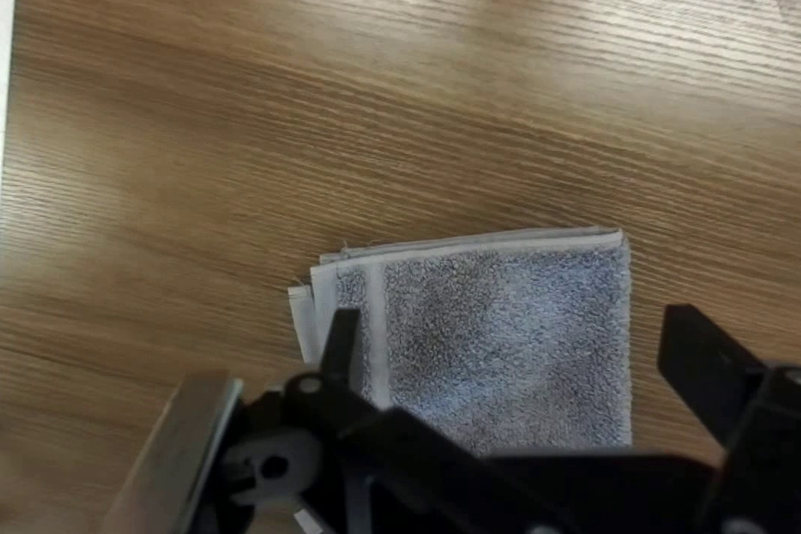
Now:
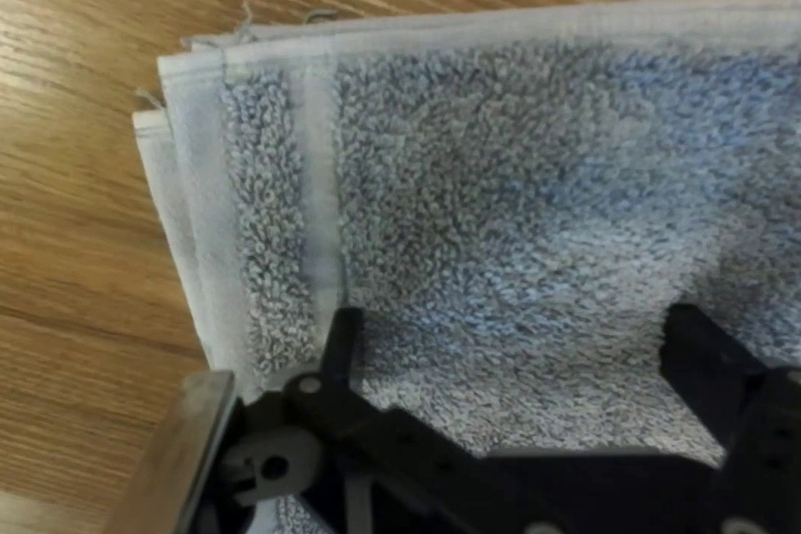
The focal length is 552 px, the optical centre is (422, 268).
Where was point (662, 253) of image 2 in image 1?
[541, 339]
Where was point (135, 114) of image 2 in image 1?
[289, 288]
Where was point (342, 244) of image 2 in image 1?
[388, 345]
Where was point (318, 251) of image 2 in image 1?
[376, 349]
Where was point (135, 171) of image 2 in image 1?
[282, 316]
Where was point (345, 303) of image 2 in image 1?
[390, 376]
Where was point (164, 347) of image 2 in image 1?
hidden
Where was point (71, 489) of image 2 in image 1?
hidden
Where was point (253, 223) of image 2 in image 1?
hidden
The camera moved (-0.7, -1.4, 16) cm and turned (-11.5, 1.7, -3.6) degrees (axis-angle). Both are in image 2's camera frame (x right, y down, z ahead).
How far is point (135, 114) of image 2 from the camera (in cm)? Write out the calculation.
Match in image 1: (289, 288)
Lens distortion: small
With the camera's turn undone = (289, 288) rotated by (11.5, -1.7, 3.6) degrees = (272, 167)
Disparity in x = 272 - 135 = 137 px
Pixels from centre = 272 - 422 = -150 px
Depth = (focal length * move right - pixels from centre * move ahead) / disparity = (552 * (-0.7) - (-150) * 16) / 137 = (-386.4 - (-2400)) / 137 = 2013.6 / 137 = 14.7 cm
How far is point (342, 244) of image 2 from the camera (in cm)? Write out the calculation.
Match in image 1: (388, 345)
Lens distortion: small
With the camera's turn undone = (388, 345) rotated by (11.5, -1.7, 3.6) degrees = (371, 231)
Disparity in x = 371 - 342 = 29 px
Pixels from centre = 371 - 422 = -51 px
Depth = (focal length * move right - pixels from centre * move ahead) / disparity = (552 * (-0.7) - (-51) * 16) / 29 = (-386.4 - (-816)) / 29 = 429.6 / 29 = 14.8 cm
